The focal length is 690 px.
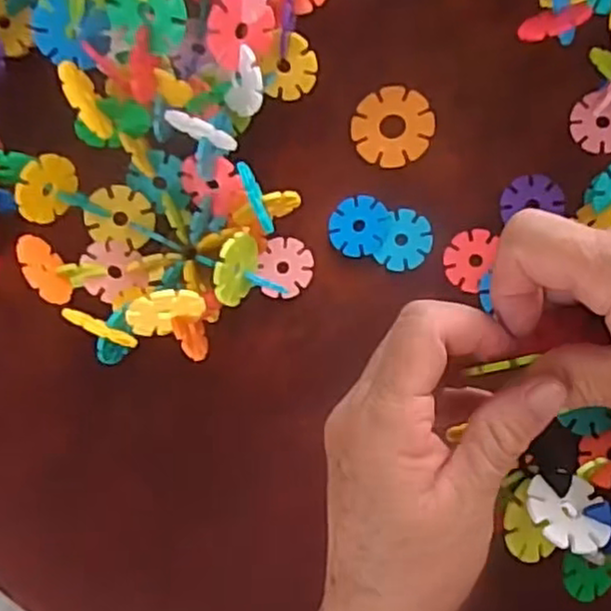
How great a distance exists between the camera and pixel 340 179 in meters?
0.379

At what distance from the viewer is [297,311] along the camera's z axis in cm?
36.9

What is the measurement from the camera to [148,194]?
37.5 centimetres

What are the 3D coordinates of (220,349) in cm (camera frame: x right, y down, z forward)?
(-4.2, 2.5, 37.1)

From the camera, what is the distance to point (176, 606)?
346 millimetres

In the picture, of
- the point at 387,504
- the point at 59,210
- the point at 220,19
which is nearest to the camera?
the point at 387,504

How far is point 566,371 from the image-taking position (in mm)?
212

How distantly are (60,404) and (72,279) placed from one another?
7.2 cm

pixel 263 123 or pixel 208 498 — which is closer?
pixel 208 498

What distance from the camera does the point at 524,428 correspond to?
0.212m

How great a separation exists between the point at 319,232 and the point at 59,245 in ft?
0.409

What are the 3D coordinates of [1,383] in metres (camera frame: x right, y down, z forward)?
(-0.155, 0.044, 0.390)

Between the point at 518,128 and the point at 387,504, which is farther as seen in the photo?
the point at 518,128

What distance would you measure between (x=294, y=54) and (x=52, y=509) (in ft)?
0.853

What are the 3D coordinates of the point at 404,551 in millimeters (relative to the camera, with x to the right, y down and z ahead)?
(31, 78, 209)

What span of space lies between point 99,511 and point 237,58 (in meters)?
0.232

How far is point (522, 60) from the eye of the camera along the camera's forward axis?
370 mm

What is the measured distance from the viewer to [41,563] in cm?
37.0

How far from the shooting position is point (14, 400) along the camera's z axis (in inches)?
15.26

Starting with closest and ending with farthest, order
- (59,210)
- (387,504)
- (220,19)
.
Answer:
1. (387,504)
2. (220,19)
3. (59,210)

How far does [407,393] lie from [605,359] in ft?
0.212

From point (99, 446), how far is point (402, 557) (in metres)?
0.216
